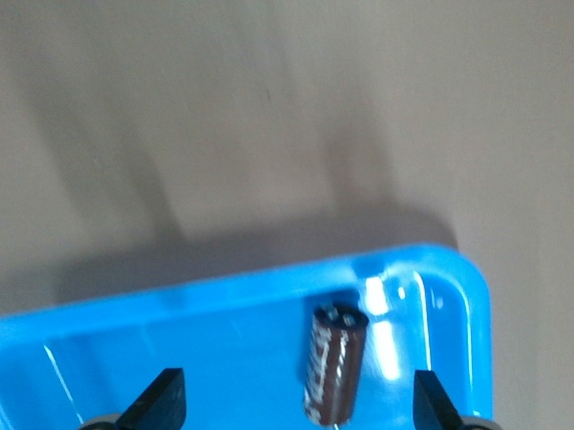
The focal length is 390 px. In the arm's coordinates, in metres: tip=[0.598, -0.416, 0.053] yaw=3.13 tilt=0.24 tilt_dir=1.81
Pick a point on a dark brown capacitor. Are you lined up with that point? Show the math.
Dark brown capacitor: pixel (339, 325)
Going straight down, the gripper lands at: (299, 322)
Offset right in the picture ≈ 0.021 m
Offset up in the picture ≈ 0.011 m
Picture right, in the arm's axes = (cos(yaw), sin(yaw)) = (cos(3.13), sin(3.13)) = (-1.000, 0.012)
Picture up, in the arm's axes = (-sin(yaw), cos(yaw)) = (-0.012, -1.000)
Move = offset right × picture right + offset up × picture up = 0.021 × (-1.000, 0.012) + 0.011 × (-0.012, -1.000) = (-0.021, -0.011) m
Target = tip + move = (0.598, -0.416) + (-0.021, -0.011) = (0.577, -0.427) m
Length of the move = √((-0.021)² + (-0.011)²) = 0.024 m
Lined up (within 0.02 m)? 0.024 ≥ 0.02, so no
